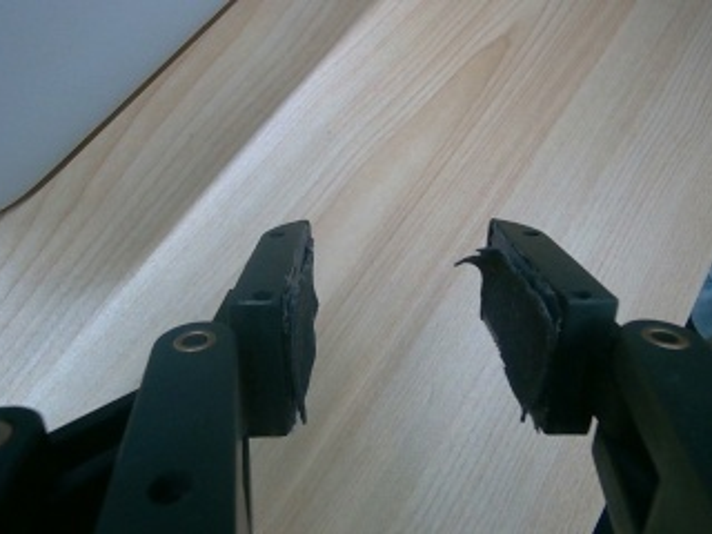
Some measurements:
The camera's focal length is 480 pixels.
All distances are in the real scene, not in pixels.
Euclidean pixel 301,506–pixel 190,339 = 0.098 m.
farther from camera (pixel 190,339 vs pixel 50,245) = Pixel 50,245.
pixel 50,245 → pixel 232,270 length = 0.061 m.
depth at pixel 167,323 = 0.161 m.
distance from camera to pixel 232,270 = 0.168 m.
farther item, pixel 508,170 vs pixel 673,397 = Pixel 508,170.
